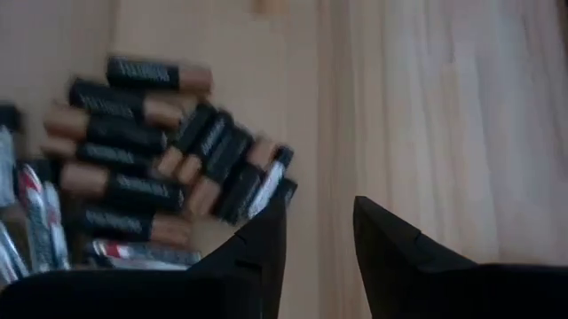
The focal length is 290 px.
Prompt: Pixel x=419, y=200 is how far from the camera? Roughly is fine.
Response: about 8 in

Prompt: How far back from the lens is pixel x=457, y=221? Roughly is fine.
Response: about 8 in

Prompt: Find which of pixel x=86, y=19 and pixel x=374, y=95 lies farther from the camera.
Response: pixel x=374, y=95

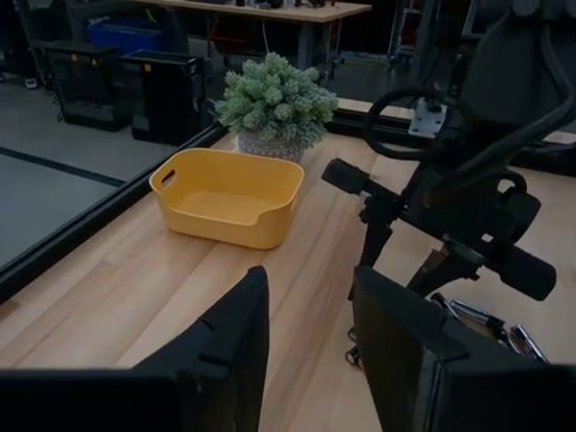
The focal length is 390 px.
Prompt: Pixel x=180, y=139 is how far from the camera? Roughly is fine.
Response: about 99 in

Prompt: How far back from the lens is pixel x=21, y=234? Roughly is fine.
Response: about 67 in

Prompt: Find which of pixel x=355, y=145 and pixel x=312, y=46 lies farther from the camera.
Response: pixel x=312, y=46

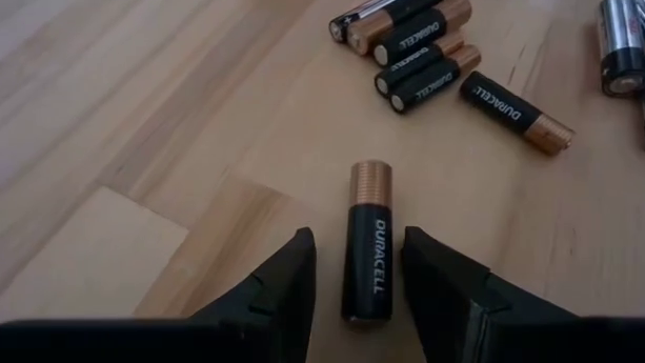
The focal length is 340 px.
Prompt: Pixel x=610, y=263 is how far from the camera? Roughly is fine.
Response: about 4 in

Prompt: How far back from the lens is pixel x=556, y=103? Roughly is fine.
Response: about 5 in

Prompt: Find which of pixel x=476, y=356 and pixel x=611, y=267 lies farther from the camera.
Response: pixel x=611, y=267

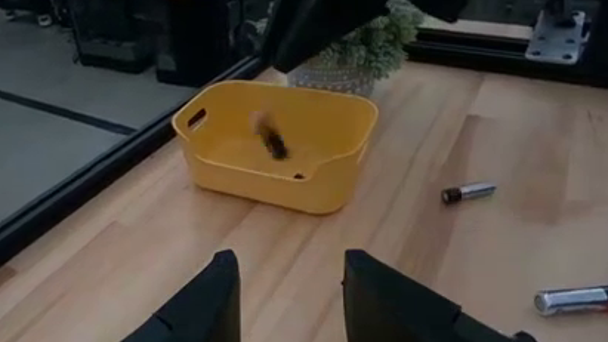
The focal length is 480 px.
Prompt: Pixel x=39, y=119 is how far from the camera? Roughly is fine.
Response: about 90 in

Prompt: How far back from the lens is pixel x=240, y=160? Roughly is fine.
Response: about 17 in

Prompt: Find which of pixel x=465, y=333 and pixel x=500, y=119 lies farther from the camera.
Response: pixel x=500, y=119

